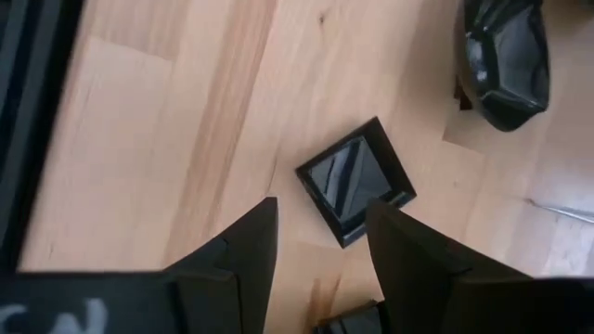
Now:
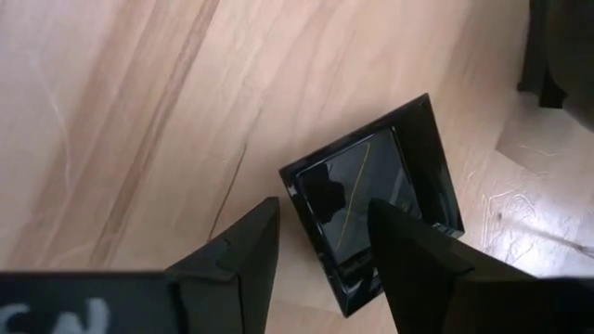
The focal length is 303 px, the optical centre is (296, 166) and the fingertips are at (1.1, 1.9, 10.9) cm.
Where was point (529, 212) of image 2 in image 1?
[477, 179]
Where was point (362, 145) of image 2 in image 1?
[347, 146]
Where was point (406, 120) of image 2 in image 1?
[369, 132]
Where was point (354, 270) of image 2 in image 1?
[349, 225]
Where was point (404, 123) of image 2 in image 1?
[368, 134]
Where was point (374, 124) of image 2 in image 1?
[349, 136]
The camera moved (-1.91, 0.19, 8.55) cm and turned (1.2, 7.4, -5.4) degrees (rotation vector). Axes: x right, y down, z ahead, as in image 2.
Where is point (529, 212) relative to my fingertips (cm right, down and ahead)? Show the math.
Same point in image 1: (477, 179)
Lens distortion: small
With the camera's turn undone = (477, 179) rotated by (-1.2, -7.4, 5.4) degrees = (426, 198)
Disparity in x = 426 - 529 = -103 px
Pixels from centre = 426 - 296 = 130 px
Depth = (focal length * move right - pixels from centre * move ahead) / disparity = (303 * (-1.91) - 130 * 8.55) / (-103) = (-578.73 - 1111.5) / (-103) = -1690.23 / (-103) = 16.4 cm
Right of the camera: about 12.8 cm
Down from the camera: about 2.6 cm
Offset = (right, down, depth) - fingertips = (12.8, 2.6, 16.4) - (1.1, 1.9, 10.9) = (11.7, 0.7, 5.5) cm
If I closed now, would that point be between the fingertips? no
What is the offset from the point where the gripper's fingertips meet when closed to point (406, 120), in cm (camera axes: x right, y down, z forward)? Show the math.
Same point in image 1: (369, 132)
Lens distortion: small
With the camera's turn undone = (369, 132) rotated by (-1.2, -7.4, 5.4) degrees = (331, 144)
Disparity in x = 331 - 406 = -75 px
Pixels from centre = 331 - 296 = 35 px
Depth = (focal length * move right - pixels from centre * move ahead) / disparity = (303 * (-1.91) - 35 * 8.55) / (-75) = (-578.73 - 299.25) / (-75) = -877.98 / (-75) = 11.7 cm
Right of the camera = (x - centre x) * depth / focal length = (406 - 296) * 11.7 / 303 = 4.2 cm
Down from the camera = (y - centre y) * depth / focal length = (120 - 166) * 11.7 / 303 = -1.8 cm
Offset = (right, down, depth) - fingertips = (4.2, -1.8, 11.7) - (1.1, 1.9, 10.9) = (3.1, -3.7, 0.8) cm
If I closed now, would that point be between the fingertips? no
